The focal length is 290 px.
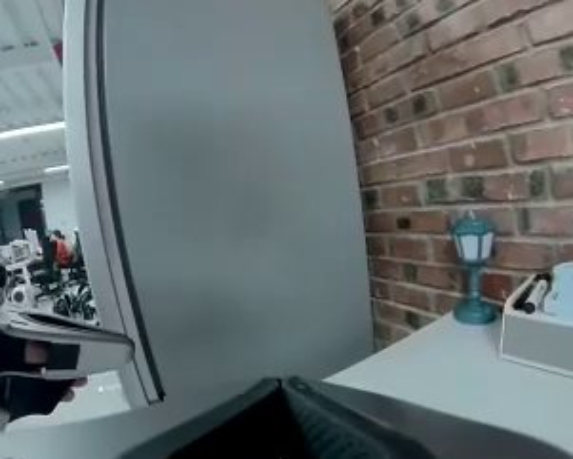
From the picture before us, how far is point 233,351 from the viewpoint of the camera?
48.9 cm

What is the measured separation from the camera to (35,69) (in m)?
2.091

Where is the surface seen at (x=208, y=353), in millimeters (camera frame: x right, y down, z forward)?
(-136, 215, 466)

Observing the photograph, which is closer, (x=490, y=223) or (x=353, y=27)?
(x=490, y=223)

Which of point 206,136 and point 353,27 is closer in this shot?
point 206,136

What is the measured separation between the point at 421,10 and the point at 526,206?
421 mm

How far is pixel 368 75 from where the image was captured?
625 millimetres

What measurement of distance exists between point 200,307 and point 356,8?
0.756 m

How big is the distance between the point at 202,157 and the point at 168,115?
0.089 m

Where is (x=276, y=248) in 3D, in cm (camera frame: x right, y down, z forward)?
(-1.8, 3.5, 53.2)

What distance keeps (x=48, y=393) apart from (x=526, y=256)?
0.627 meters

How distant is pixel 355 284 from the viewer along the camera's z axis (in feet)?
2.067

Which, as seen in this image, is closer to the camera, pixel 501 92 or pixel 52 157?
pixel 501 92

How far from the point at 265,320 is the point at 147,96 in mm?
440

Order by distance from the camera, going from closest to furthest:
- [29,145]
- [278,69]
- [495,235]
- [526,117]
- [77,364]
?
[77,364], [526,117], [495,235], [278,69], [29,145]

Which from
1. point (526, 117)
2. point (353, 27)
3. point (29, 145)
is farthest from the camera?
point (29, 145)

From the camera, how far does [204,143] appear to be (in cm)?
46.2

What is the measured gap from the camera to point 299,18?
0.550 metres

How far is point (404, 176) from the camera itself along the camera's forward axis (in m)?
0.597

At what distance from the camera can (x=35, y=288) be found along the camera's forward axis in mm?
2705

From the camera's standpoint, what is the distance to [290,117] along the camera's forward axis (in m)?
0.542

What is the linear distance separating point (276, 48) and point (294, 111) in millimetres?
136

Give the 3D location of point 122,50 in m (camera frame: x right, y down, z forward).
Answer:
(-0.263, -0.292, 0.387)
